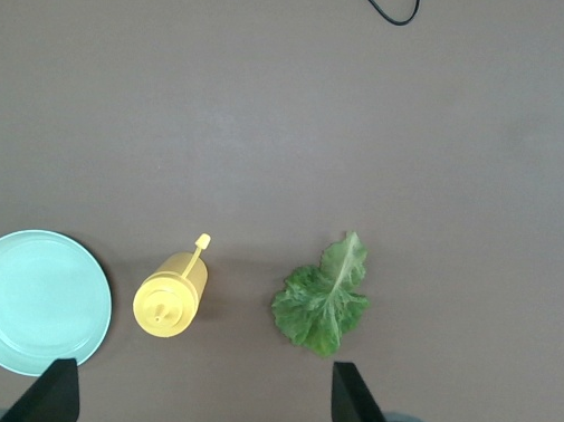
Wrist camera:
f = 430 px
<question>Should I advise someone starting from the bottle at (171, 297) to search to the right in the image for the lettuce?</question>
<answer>yes</answer>
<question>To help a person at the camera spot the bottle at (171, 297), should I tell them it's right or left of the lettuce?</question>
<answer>left</answer>
